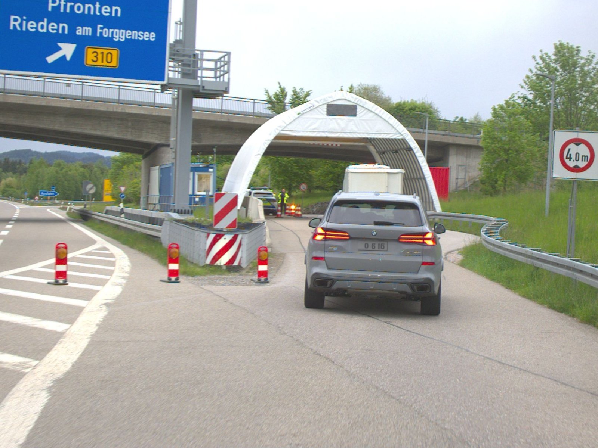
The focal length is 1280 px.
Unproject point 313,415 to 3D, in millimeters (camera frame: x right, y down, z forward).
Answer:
(103, 1354, 9111)

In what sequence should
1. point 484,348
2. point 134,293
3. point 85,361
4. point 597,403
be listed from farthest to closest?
point 134,293 → point 484,348 → point 85,361 → point 597,403

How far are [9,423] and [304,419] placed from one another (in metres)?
2.00

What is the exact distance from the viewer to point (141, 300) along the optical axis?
18957 millimetres

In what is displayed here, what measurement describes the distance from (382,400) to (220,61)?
31.9 m

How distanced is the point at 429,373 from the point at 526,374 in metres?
1.10

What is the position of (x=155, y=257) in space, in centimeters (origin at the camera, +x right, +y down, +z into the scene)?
(-372, 86, 3322)

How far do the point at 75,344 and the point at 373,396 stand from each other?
14.2 feet

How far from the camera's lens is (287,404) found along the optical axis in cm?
960

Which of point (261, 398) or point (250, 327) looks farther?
point (250, 327)

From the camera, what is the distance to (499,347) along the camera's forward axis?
14.8 m

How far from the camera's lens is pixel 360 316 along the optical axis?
18.3 meters

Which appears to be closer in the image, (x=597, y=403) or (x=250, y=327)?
(x=597, y=403)

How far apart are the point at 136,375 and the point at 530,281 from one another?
53.1 feet

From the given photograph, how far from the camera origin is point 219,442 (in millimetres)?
8055

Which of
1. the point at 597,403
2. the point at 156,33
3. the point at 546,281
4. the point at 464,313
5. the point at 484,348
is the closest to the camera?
the point at 597,403

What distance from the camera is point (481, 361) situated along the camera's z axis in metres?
13.2

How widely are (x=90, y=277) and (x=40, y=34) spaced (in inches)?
667

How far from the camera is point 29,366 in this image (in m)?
11.6

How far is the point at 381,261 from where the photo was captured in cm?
1742

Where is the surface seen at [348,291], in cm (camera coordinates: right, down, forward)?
(67, 91, 1741)

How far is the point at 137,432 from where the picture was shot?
8381mm
